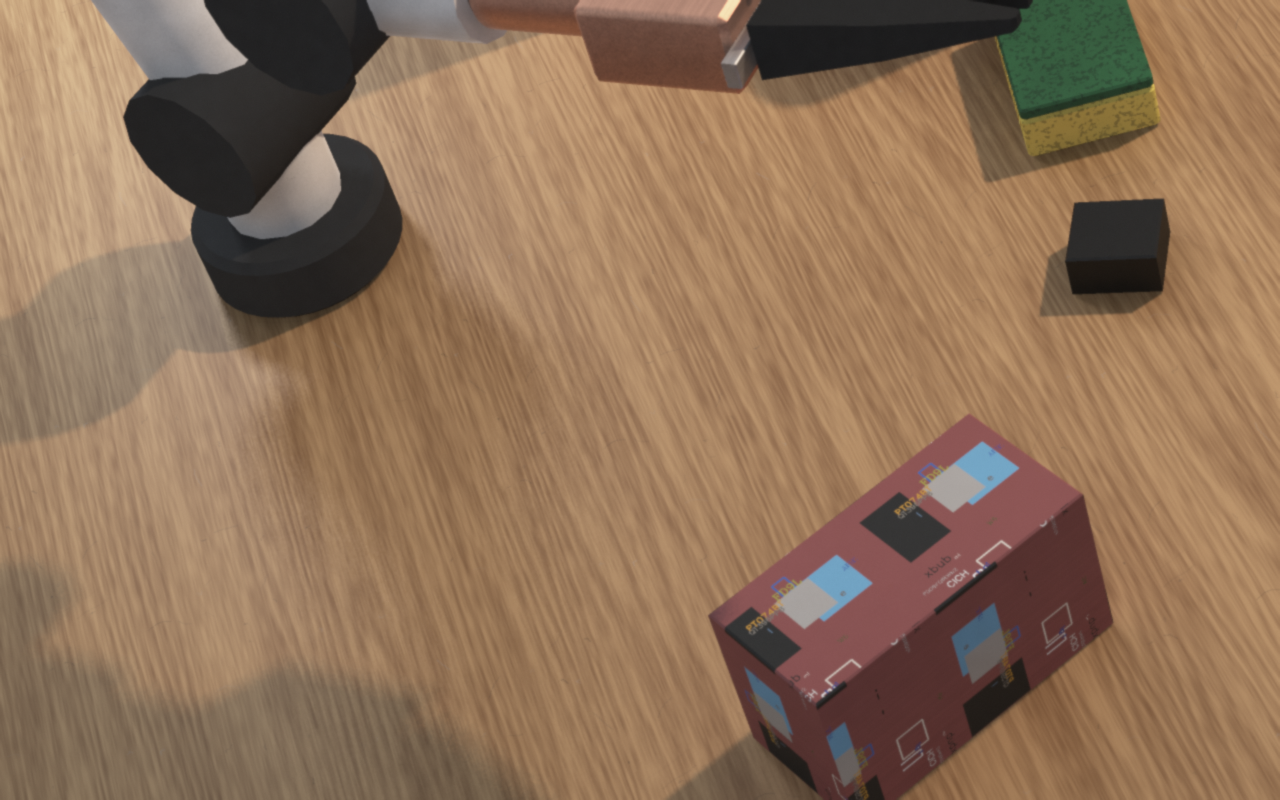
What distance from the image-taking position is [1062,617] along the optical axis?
1.20 meters

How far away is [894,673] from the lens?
3.787ft

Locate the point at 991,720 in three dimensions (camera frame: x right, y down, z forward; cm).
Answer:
(13.1, 12.0, 120.5)

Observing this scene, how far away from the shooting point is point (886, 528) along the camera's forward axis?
1.18 meters

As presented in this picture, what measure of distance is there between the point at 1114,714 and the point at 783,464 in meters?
0.20

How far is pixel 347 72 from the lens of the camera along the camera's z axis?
3.969 ft

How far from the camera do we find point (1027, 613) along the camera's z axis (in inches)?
46.70

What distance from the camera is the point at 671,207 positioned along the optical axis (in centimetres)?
145.1

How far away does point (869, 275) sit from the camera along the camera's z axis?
138.9 centimetres

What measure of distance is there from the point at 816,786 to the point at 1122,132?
0.36 meters

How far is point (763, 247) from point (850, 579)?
0.28 m

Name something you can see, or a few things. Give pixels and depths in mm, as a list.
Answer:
- block [1118,246]: 1332 mm

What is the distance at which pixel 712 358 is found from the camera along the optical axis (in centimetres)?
137.8

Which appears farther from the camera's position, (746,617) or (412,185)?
(412,185)

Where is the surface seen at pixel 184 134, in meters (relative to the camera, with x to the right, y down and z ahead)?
(-0.197, -0.115, 1.398)

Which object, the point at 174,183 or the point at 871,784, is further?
the point at 174,183

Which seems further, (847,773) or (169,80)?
(169,80)

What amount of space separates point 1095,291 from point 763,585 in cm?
24.6
